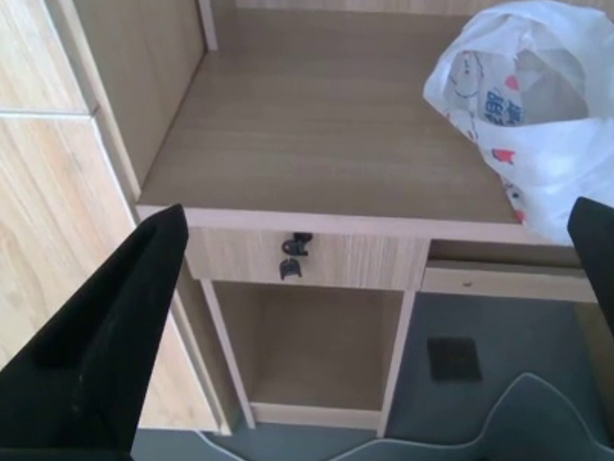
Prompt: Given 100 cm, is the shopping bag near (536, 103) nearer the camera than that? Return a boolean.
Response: True

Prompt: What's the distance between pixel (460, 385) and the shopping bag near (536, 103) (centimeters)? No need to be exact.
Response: Somewhere around 67 cm.

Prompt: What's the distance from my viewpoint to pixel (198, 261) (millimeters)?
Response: Estimated at 609 mm.

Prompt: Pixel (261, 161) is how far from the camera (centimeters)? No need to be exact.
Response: Its depth is about 58 cm.

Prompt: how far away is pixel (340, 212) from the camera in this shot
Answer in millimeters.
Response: I'd say 522 mm.

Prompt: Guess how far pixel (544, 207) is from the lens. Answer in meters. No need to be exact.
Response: Its depth is about 0.46 m.

